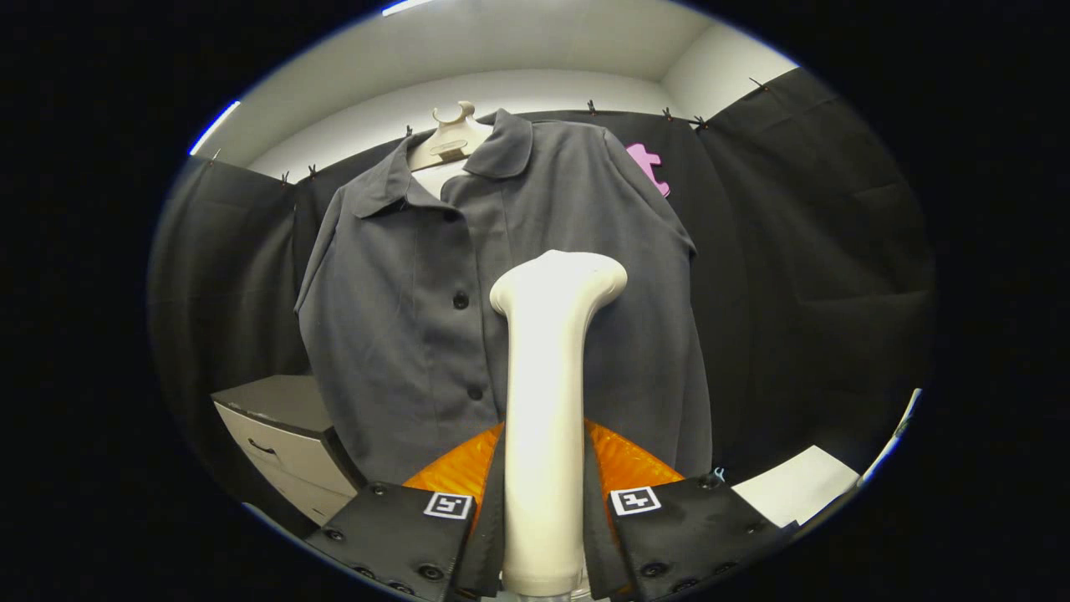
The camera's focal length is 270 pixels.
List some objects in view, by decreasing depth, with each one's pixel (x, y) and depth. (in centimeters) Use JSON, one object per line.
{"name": "pink plastic object", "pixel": [645, 160], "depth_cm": 81.4}
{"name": "beige clothes hanger", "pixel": [456, 140], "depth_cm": 28.4}
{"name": "dark gray jacket", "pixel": [405, 344], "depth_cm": 25.0}

